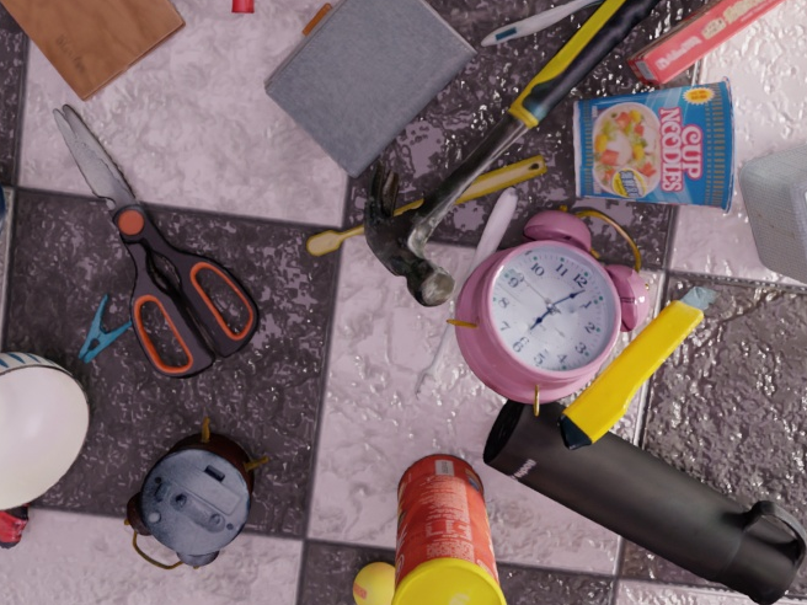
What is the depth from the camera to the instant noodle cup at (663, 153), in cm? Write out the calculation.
Opposite edges: (573, 144), (734, 144)
Real span across the view ≈ 11.5 cm
Span in pixels = 734 - 573 = 161 px
Focal length ≈ 1130 px
Distance from the camera = focal length · real span / span in pixels = 1130 · 11.5 / 161 = 80.7 cm
